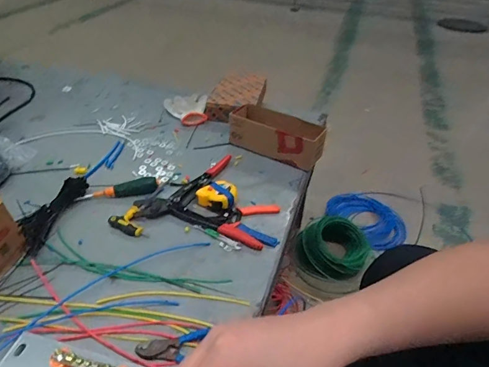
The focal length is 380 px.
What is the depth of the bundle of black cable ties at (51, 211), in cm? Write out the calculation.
Endpoints: (86, 179), (26, 255)
Actual span ≈ 18.8 cm
Span in the image = sqrt((86 - 26)^2 + (255 - 179)^2) = 97 px
Distance = focal length * actual span / span in the image = 380 * 18.8 / 97 = 73.6 cm
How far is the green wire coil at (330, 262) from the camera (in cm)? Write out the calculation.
Endpoints: (295, 250), (372, 250)
Actual span ≈ 24.4 cm
Span in the image = 372 - 295 = 77 px
Distance = focal length * actual span / span in the image = 380 * 24.4 / 77 = 120.4 cm
